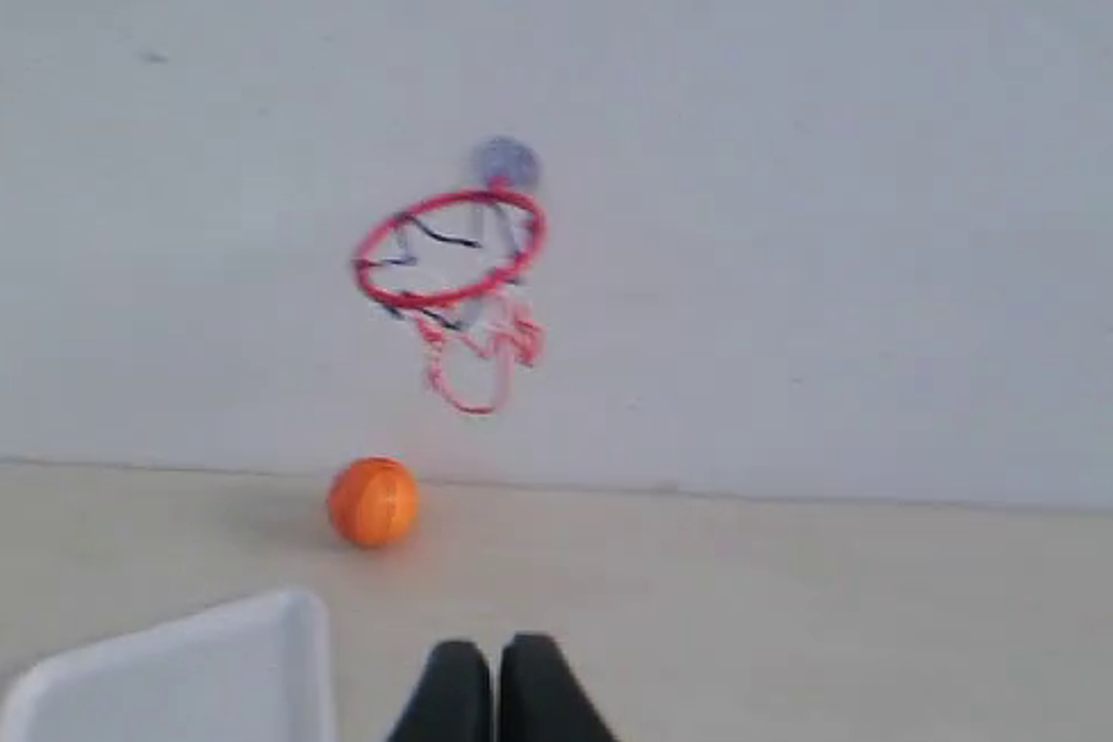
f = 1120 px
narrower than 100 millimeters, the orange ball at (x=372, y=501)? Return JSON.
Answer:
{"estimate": true}
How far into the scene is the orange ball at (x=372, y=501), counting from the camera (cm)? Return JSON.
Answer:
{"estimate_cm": 71.8}
